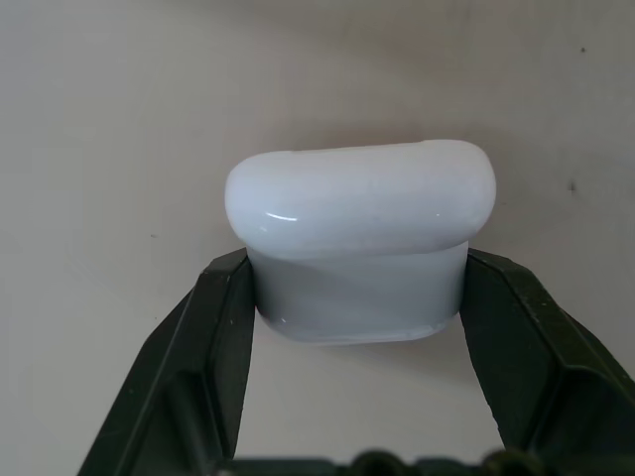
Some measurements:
The distance from the camera to the spot at column 319, row 292 comes out to 0.085 metres.
The depth of the white case at pixel column 358, row 241 is 0.075 metres.
In the real scene, the spot at column 205, row 216 and the spot at column 262, row 81 are separated by 0.033 metres, point to point.
The distance from the camera to the spot at column 346, row 28 comes out to 0.081 metres.
The photo places the spot at column 205, row 216 at a depth of 0.091 metres.
The distance between the lens and the spot at column 262, row 81 is 0.085 metres.
Along the camera's viewing axis, the spot at column 413, row 45 is 0.081 metres out.
Along the camera's viewing axis, the spot at column 513, row 433 is 0.071 metres out.
